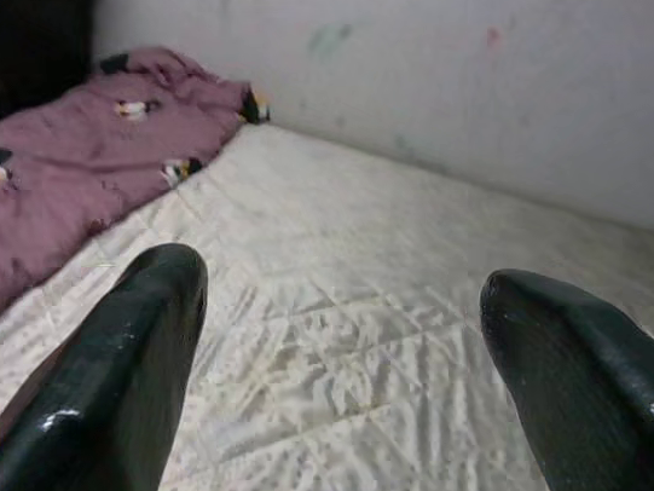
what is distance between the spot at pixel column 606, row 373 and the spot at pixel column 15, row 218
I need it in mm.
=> The distance is about 844 mm.
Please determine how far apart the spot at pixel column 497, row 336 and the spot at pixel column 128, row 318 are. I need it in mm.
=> Roughly 69 mm in a straight line.
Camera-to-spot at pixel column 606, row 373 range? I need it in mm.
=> The depth is 64 mm.
